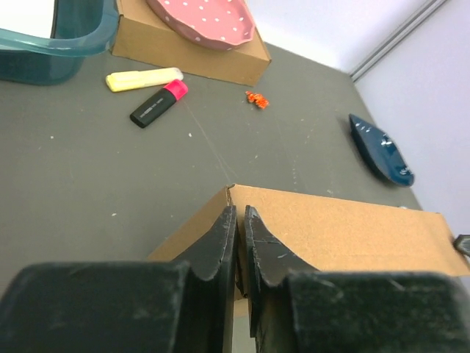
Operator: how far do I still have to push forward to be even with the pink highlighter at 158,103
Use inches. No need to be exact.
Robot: Approx. 10 inches.
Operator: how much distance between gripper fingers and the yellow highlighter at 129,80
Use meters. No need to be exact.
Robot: Approx. 0.31 meters.
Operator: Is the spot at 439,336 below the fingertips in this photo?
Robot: Yep.
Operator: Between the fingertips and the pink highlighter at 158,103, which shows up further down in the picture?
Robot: The fingertips.
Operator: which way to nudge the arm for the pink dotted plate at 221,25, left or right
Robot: Left.
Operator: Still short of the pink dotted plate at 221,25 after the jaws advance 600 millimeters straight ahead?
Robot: Nope.
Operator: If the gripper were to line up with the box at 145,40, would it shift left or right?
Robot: Left.
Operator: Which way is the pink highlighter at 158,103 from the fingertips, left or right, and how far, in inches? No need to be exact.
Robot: Left 4 inches.
